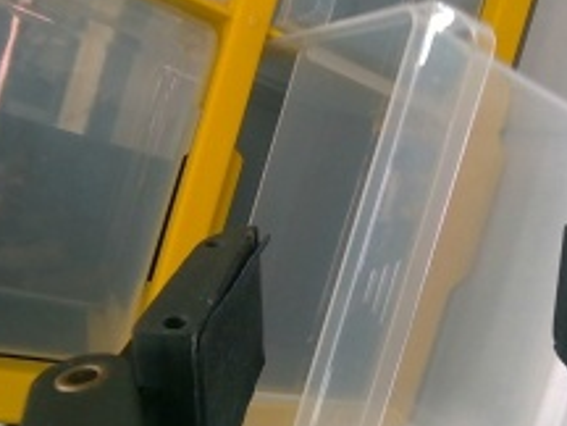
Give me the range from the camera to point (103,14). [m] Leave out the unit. 0.175
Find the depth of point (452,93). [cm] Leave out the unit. 11.3
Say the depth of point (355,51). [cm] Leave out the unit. 16.8
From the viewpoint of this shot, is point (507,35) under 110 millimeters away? no
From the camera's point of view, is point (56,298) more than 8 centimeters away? yes
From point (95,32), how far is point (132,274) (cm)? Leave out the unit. 7.3
